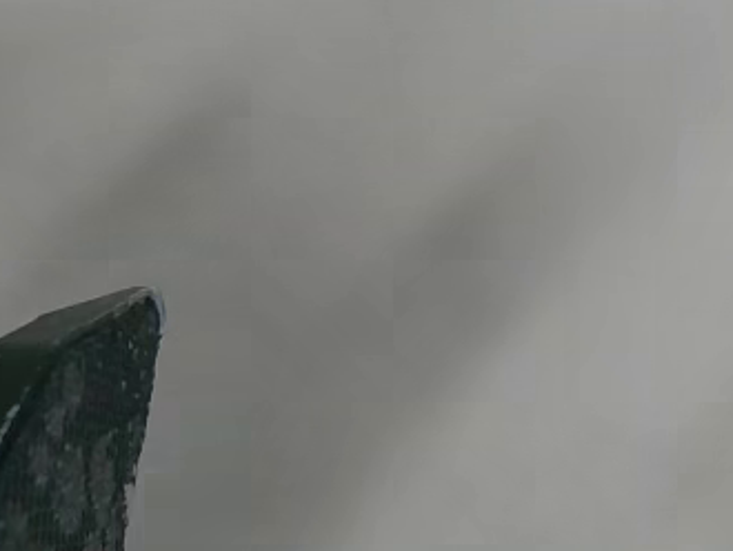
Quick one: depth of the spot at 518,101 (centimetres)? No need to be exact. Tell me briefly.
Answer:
Around 19 centimetres.
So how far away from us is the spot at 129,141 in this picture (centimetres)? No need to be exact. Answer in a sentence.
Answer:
I'd estimate 18 centimetres.
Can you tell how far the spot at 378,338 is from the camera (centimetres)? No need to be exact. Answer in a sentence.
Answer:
Its depth is about 18 centimetres.
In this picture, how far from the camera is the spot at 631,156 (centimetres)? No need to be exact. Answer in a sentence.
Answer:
It's about 19 centimetres away.
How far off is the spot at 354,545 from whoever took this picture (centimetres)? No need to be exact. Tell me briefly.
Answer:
Estimated at 16 centimetres.
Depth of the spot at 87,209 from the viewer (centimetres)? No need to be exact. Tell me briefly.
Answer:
Roughly 18 centimetres.
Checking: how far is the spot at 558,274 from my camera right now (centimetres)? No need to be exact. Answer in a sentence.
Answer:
The depth is 19 centimetres.
